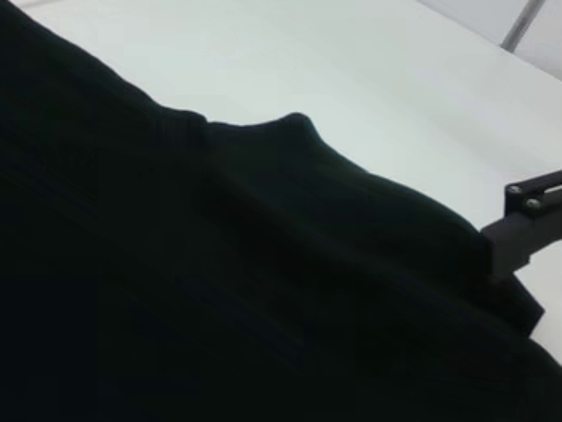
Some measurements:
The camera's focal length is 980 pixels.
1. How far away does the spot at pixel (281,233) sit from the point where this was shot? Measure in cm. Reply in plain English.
The depth is 43.3 centimeters.
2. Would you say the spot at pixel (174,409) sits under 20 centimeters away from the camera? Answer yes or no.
no
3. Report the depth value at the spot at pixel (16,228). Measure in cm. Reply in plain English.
Roughly 36.9 centimeters from the viewpoint.
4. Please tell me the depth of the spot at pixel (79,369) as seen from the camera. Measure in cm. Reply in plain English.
32.7 centimeters from the camera.
